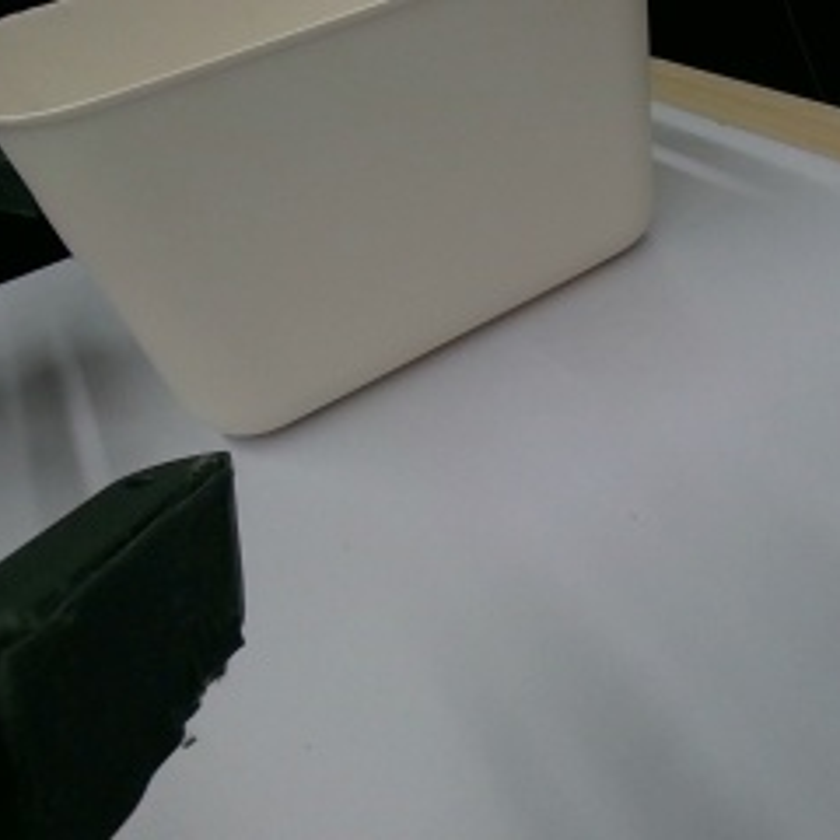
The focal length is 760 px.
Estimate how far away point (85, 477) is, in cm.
33.2
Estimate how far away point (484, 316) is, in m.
0.34
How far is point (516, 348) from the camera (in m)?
0.34
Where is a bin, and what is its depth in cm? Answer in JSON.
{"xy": [355, 194], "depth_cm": 27.8}
